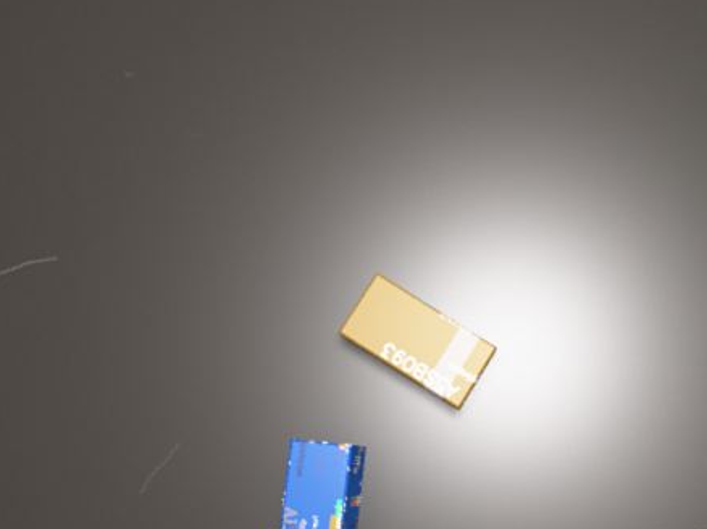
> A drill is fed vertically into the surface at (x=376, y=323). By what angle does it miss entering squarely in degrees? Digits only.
0
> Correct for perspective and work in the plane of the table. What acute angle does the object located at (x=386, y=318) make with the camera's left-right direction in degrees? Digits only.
33
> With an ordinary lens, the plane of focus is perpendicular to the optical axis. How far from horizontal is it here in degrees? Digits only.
12
